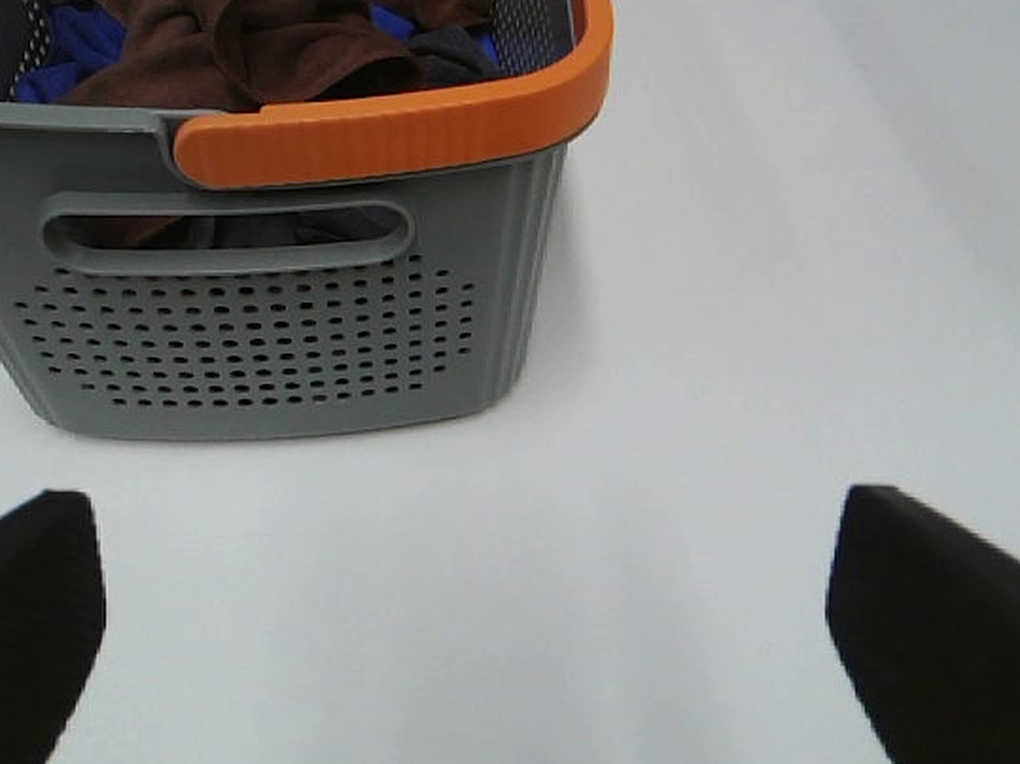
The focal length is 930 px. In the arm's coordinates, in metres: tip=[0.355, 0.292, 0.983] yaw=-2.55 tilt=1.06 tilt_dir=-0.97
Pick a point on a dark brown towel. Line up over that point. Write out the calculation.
Dark brown towel: at (273, 4)
Going straight down, the gripper lands: below the picture
Offset right in the picture ≈ -0.086 m
Offset up in the picture ≈ 0.319 m
Picture right, in the arm's axes = (cos(yaw), sin(yaw)) = (cos(-2.55), sin(-2.55)) = (-0.830, -0.558)
Picture up, in the arm's axes = (-sin(yaw), cos(yaw)) = (0.558, -0.830)
Move = offset right · picture right + offset up · picture up = -0.086 · (-0.830, -0.558) + 0.319 · (0.558, -0.830) = (0.249, -0.217) m
Goal = tip + move = (0.355, 0.292) + (0.249, -0.217) = (0.604, 0.075) m
Distance to move = √(0.249² + (-0.217)²) = 0.330 m
Lined up before the move (within 0.02 m)? 0.330 ≥ 0.02, so no
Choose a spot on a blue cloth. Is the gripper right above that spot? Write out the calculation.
Blue cloth: at (57, 76)
Going straight down, the gripper lands: below the picture
Offset right in the picture ≈ -0.193 m
Offset up in the picture ≈ 0.319 m
Picture right, in the arm's axes = (cos(yaw), sin(yaw)) = (cos(-2.55), sin(-2.55)) = (-0.830, -0.558)
Picture up, in the arm's axes = (-sin(yaw), cos(yaw)) = (0.558, -0.830)
Move = offset right · picture right + offset up · picture up = -0.193 · (-0.830, -0.558) + 0.319 · (0.558, -0.830) = (0.338, -0.157) m
Goal = tip + move = (0.355, 0.292) + (0.338, -0.157) = (0.693, 0.135) m
Distance to move = √(0.338² + (-0.157)²) = 0.373 m
Lined up (within 0.02 m)? 0.373 ≥ 0.02, so no
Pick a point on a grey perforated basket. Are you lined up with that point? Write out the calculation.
Grey perforated basket: at (281, 331)
Going straight down, the gripper lands: below the picture
Offset right in the picture ≈ -0.071 m
Offset up in the picture ≈ 0.171 m
Picture right, in the arm's axes = (cos(yaw), sin(yaw)) = (cos(-2.55), sin(-2.55)) = (-0.830, -0.558)
Picture up, in the arm's axes = (-sin(yaw), cos(yaw)) = (0.558, -0.830)
Move = offset right · picture right + offset up · picture up = -0.071 · (-0.830, -0.558) + 0.171 · (0.558, -0.830) = (0.154, -0.102) m
Goal = tip + move = (0.355, 0.292) + (0.154, -0.102) = (0.509, 0.190) m
Distance to move = √(0.154² + (-0.102)²) = 0.185 m
Lined up (within 0.02 m)? 0.185 ≥ 0.02, so no
